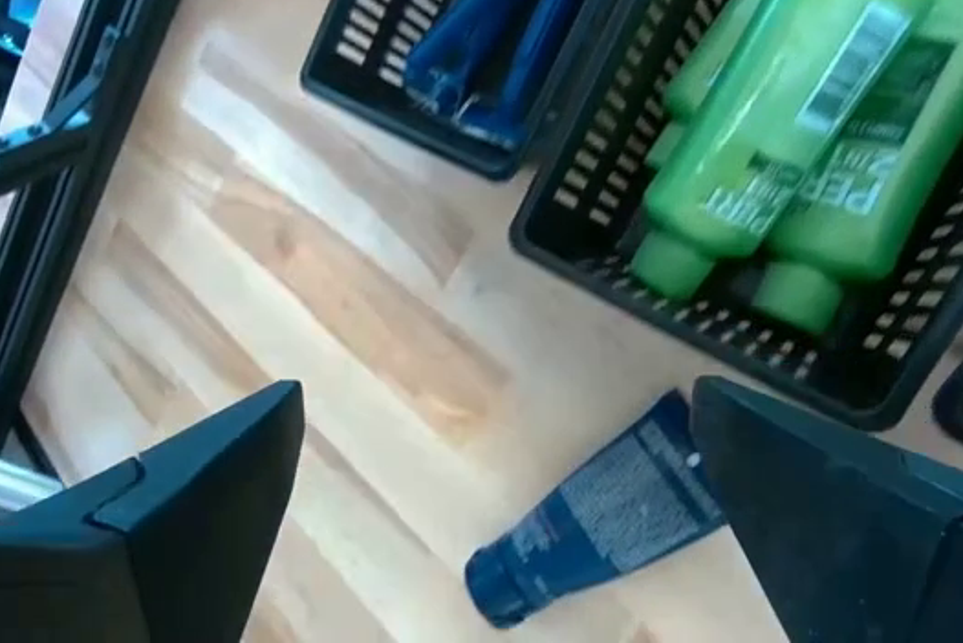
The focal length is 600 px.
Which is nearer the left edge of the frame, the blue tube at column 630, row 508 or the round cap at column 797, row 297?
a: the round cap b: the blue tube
b
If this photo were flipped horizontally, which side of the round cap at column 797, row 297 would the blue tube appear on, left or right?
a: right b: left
a
